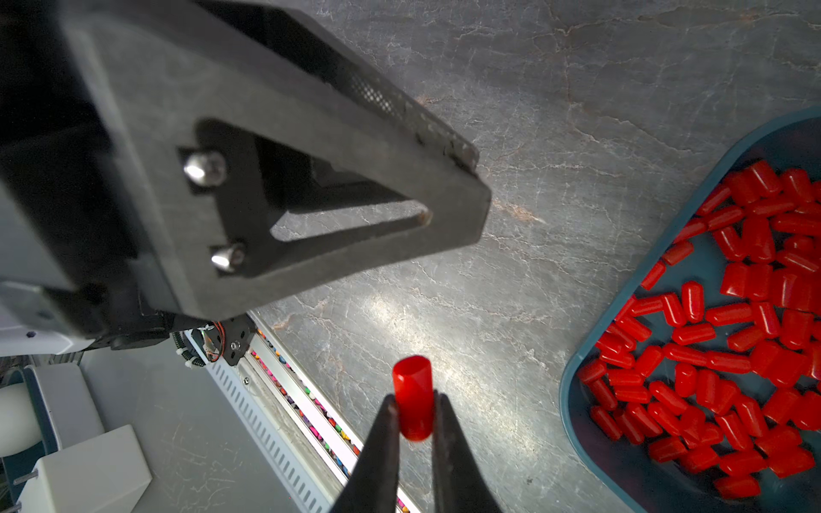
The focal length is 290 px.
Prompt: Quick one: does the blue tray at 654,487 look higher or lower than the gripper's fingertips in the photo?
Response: lower

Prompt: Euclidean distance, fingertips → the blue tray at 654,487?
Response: 22.5 cm

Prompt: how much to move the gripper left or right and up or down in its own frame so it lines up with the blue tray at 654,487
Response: right 16.8 cm, down 14.1 cm

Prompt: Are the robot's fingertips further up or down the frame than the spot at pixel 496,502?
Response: up

